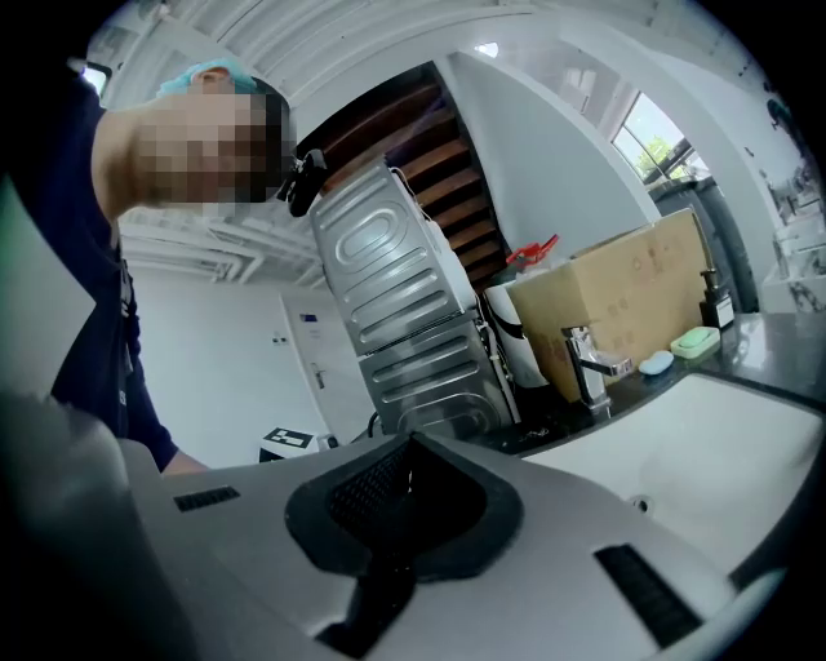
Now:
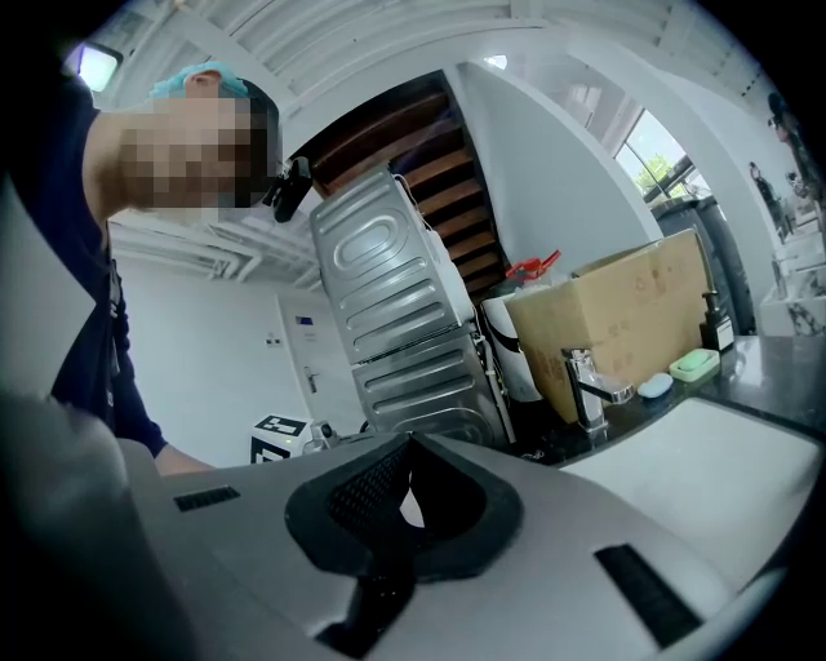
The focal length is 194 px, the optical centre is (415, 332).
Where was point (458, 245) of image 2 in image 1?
[458, 235]
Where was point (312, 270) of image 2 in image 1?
[314, 267]
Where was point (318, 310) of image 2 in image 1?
[321, 307]
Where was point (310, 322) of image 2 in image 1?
[314, 319]
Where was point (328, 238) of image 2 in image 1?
[329, 234]
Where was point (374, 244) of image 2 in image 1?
[375, 237]
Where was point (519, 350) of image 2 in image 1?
[523, 336]
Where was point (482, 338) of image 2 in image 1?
[485, 325]
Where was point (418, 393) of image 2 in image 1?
[425, 380]
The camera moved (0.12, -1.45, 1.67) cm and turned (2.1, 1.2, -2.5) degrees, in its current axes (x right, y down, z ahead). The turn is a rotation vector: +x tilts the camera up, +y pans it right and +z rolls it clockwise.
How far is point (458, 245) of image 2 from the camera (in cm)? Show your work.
Same point in image 1: (458, 235)
Lens distortion: small
Corrected for the turn = (458, 235) rotated by (-2.1, -1.2, 2.5) degrees = (457, 246)
Shift in x = 457 - 458 = -1 px, too small to triangulate
Depth by eye ≈ 190.4 cm
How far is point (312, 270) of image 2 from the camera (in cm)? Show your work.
Same point in image 1: (314, 267)
Lens distortion: too large to triangulate
Depth by eye ≈ 230.5 cm
